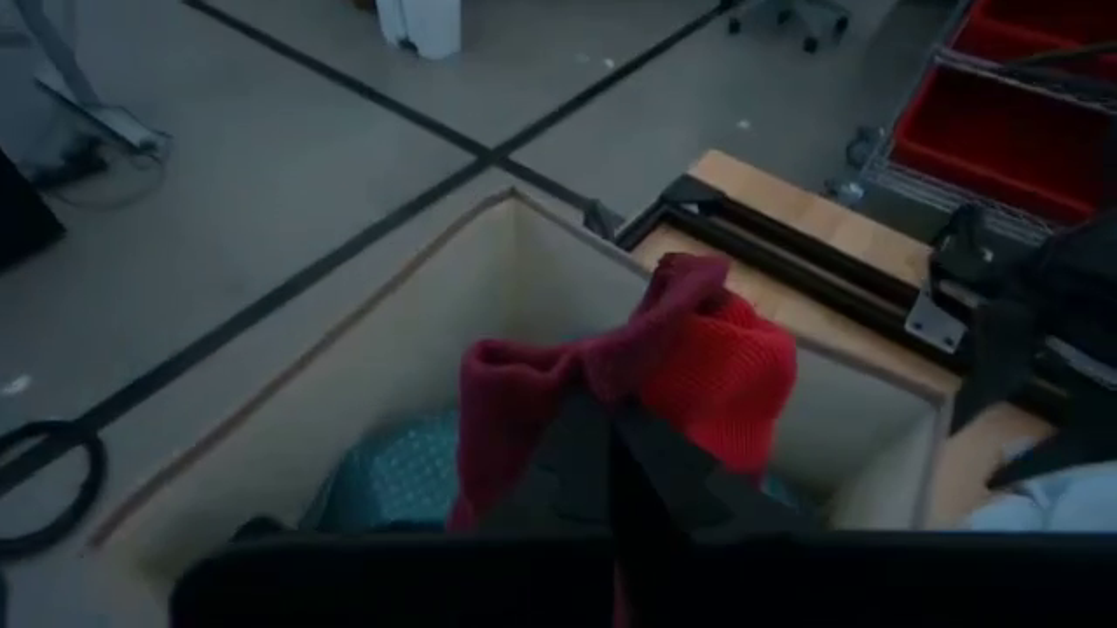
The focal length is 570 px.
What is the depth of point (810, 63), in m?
2.645
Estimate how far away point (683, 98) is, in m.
2.370
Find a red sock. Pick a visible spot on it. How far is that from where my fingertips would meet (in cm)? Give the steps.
Where the fingertips would meet: pixel (615, 418), depth ≈ 11.0 cm
Red sock: pixel (672, 374), depth ≈ 9.8 cm
Ahead = object depth - fingertip depth = 9.8 - 11.0 = -1.2 cm
Right of the fingertips ≈ 0.9 cm
Down from the fingertips ≈ -1.0 cm
Distance = √(ahead² + right² + down²) = √((-1.2)² + 0.9² + (-1.0)²) = 1.8 cm
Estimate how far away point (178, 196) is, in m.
1.742
